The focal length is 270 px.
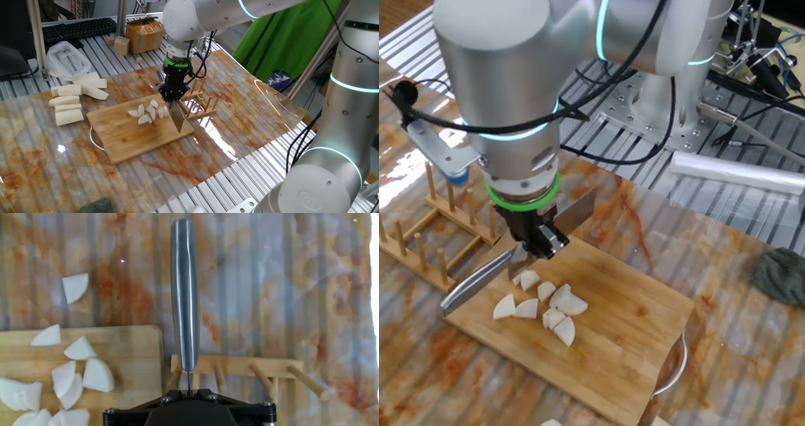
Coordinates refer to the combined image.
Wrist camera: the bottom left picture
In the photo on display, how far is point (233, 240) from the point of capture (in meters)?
0.326

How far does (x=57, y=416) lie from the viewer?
308 millimetres

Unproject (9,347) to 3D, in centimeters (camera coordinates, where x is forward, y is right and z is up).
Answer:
(32.8, -22.4, -3.1)

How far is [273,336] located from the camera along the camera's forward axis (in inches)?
12.93

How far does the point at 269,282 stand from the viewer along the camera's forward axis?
32.6 cm

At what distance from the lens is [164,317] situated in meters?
0.334

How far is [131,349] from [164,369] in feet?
0.158

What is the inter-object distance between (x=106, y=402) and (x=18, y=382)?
0.362ft

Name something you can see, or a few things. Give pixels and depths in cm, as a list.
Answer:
- handle (184,296): 15.7 cm

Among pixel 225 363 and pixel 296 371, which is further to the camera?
pixel 225 363

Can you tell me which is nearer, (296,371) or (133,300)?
(296,371)

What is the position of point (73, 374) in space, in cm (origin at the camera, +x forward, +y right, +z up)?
(31.7, -14.0, -6.1)

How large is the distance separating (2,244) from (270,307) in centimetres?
34.8

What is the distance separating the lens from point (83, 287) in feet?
1.090

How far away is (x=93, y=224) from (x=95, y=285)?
2.92 inches

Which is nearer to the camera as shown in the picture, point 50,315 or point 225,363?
point 225,363

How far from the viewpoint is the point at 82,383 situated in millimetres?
318

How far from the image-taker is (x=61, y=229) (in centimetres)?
33.5
